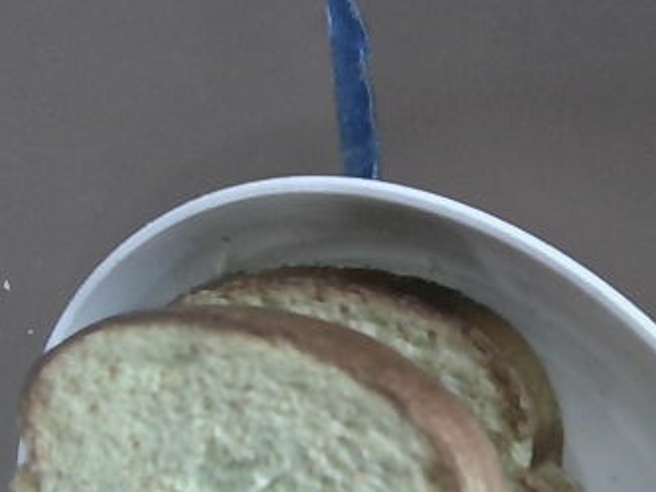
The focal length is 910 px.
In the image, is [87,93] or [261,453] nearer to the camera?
[261,453]

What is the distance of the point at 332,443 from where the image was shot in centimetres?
15.5

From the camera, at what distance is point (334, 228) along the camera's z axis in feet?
0.623

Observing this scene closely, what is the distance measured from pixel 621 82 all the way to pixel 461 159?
3.7 cm

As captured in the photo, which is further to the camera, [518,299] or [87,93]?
[87,93]

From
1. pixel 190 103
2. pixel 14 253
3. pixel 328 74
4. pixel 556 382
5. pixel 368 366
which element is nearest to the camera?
pixel 368 366

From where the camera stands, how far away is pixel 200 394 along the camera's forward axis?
17.0cm

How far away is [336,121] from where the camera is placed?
0.686 ft

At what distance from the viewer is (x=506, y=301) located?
0.600 feet

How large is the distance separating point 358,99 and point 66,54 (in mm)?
94

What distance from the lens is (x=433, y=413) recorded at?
150mm

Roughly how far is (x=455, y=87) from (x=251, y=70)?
0.177ft

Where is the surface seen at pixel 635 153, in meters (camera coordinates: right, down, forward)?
(0.059, -0.018, 0.173)

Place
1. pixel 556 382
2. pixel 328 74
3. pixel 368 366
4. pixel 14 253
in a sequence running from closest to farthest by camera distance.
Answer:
pixel 368 366 < pixel 556 382 < pixel 328 74 < pixel 14 253

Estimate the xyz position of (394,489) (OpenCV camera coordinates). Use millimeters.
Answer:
(11, 40, 150)

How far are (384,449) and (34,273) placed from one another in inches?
6.20

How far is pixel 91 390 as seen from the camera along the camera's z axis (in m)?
0.185

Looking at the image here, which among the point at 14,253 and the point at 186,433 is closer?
the point at 186,433

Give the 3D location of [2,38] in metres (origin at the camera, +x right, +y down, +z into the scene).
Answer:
(-0.092, -0.059, 0.266)

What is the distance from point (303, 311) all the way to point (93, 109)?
0.102 meters

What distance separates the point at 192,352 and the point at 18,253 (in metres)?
0.126

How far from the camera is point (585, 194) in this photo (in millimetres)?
180

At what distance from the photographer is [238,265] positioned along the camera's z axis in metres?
0.209
